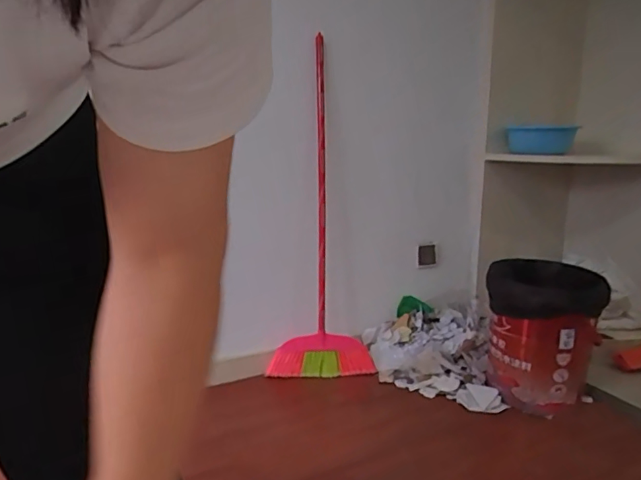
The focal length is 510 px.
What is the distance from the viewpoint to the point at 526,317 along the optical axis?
1395 mm

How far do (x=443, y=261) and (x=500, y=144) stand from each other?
0.61 metres

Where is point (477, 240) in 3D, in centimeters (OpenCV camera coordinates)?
(57.1, 0.1, 184.4)

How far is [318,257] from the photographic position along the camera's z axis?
5.242 feet

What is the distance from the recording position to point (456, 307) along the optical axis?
177.1cm

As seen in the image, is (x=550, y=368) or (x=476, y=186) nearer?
(x=550, y=368)

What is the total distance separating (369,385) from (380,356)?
12.7 cm

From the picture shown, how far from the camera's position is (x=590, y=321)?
133.9 cm

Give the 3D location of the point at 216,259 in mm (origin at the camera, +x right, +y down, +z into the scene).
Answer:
(-76, 14, 369)

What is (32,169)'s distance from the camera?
473 mm

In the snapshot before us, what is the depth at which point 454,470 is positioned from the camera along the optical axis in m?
1.35

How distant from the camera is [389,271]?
6.006 ft

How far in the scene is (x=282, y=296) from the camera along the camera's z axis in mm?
1607

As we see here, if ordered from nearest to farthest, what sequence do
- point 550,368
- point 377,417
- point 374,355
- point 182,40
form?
1. point 182,40
2. point 550,368
3. point 377,417
4. point 374,355

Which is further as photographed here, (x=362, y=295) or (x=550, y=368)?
(x=362, y=295)

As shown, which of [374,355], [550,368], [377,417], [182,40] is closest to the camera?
[182,40]

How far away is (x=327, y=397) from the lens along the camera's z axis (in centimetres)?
159.9

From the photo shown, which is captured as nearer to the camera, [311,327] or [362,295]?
[311,327]

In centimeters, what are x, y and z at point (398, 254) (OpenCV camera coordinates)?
(28.6, 5.3, 184.2)

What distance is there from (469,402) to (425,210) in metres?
0.68

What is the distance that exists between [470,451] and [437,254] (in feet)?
2.30

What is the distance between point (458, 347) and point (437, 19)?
109.0cm

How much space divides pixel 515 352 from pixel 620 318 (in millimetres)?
654
